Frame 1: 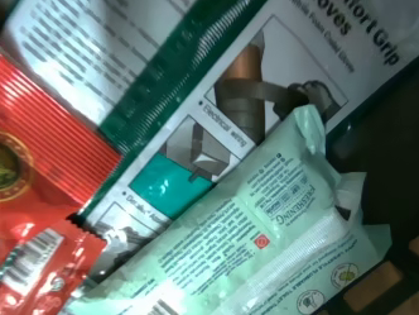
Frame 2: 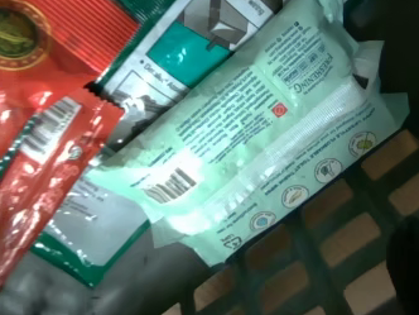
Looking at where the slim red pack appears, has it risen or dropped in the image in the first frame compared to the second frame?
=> Dropped.
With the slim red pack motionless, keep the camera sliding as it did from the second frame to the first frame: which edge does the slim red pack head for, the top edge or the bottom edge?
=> The bottom edge.
